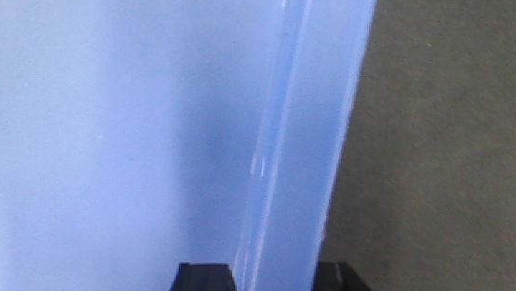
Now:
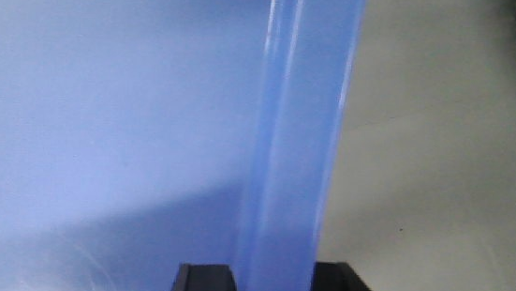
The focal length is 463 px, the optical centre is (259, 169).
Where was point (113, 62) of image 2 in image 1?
[255, 147]
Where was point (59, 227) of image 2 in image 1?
out of view
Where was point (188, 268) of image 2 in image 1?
on the gripper
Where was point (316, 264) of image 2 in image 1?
on the gripper
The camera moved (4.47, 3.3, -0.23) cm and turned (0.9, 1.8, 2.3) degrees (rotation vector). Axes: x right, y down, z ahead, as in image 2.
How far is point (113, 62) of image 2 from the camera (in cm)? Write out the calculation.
Same point in image 1: (255, 147)
Lens distortion: small
Without the rotation = (255, 147) rotated by (-0.9, -1.8, -2.3) degrees = (240, 155)
Disparity in x = 240 − 113 = 127 px
Pixels from centre = 240 − 259 = -19 px
Depth = (focal length × move right − pixels from centre × move ahead) ÷ disparity = (463 × 4.47 − (-19) × (-0.23)) ÷ 127 = (2069.61 − 4.37) ÷ 127 = 2065.24 ÷ 127 = 16.3 cm
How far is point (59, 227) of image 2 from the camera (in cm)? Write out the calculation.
Same point in image 1: out of view, so can't triangulate
Depth ≈ 16.0 cm
